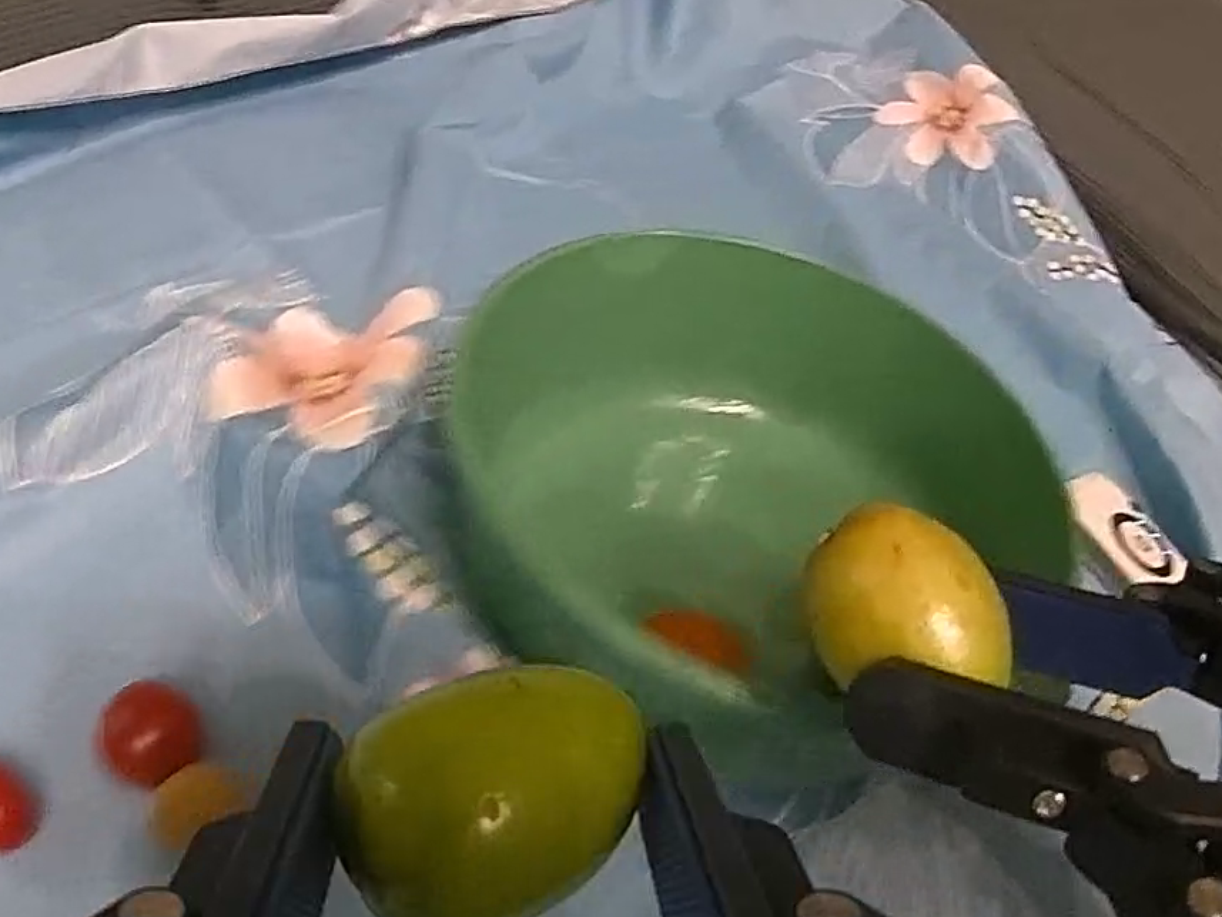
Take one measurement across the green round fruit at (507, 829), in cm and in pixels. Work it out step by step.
Real size ≈ 3.1 cm
Edge pixels: (455, 680), (538, 916)
Apparent size = √((538 − 455)² + (916 − 680)²) = 250 px
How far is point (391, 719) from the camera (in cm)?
10.6
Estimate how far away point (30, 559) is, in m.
0.27
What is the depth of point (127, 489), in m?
0.29
